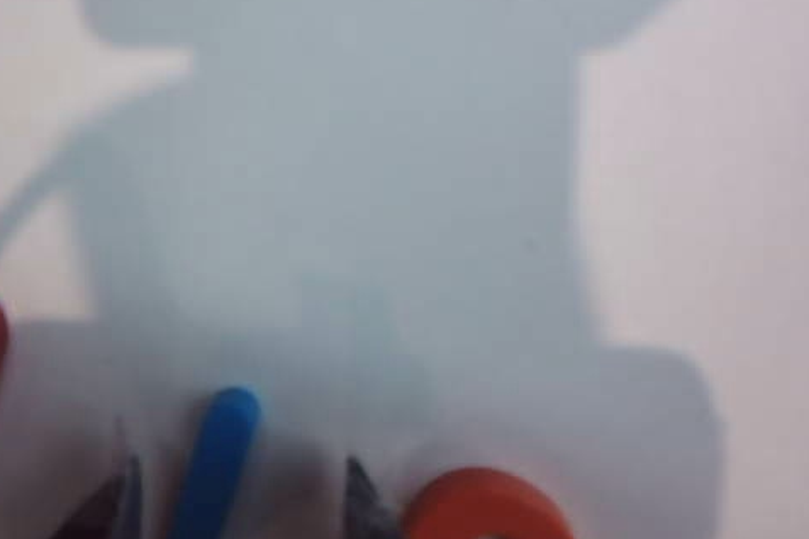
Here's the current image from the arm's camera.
To center the bar near (209,485) on the tool axis, the gripper moves one centimetre left and one centimetre down.
